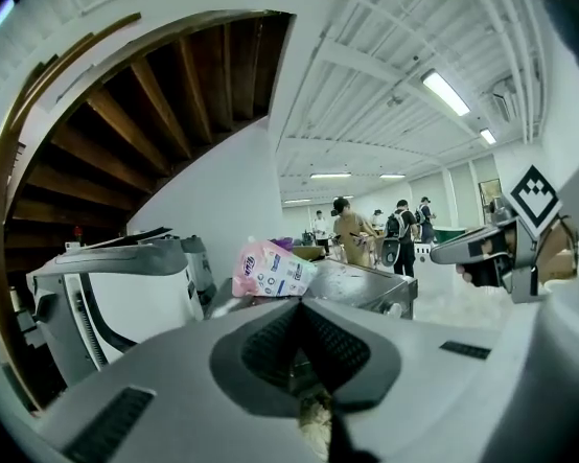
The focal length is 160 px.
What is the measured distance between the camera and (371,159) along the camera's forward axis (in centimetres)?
337.2

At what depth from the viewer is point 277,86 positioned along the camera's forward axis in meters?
1.101

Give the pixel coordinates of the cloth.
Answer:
(317, 429)

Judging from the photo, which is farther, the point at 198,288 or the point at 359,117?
the point at 359,117

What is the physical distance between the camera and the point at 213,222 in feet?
5.007

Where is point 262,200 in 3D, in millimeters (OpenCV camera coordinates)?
(-296, -345, 1701)

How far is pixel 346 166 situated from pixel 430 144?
216.0cm

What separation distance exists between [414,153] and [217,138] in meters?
4.327

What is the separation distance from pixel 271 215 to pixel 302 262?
1.250 metres

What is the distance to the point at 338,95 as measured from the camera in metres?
1.471

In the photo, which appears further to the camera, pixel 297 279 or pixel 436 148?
pixel 436 148

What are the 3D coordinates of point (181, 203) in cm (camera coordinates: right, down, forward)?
(-110.7, -27.5, 142.2)

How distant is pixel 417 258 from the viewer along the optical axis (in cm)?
239.7

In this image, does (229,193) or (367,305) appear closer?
(367,305)

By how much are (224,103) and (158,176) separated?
0.960 metres

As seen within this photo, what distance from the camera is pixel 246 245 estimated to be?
53.1 centimetres

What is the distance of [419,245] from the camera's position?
234.0 cm

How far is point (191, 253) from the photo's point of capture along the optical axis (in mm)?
1060
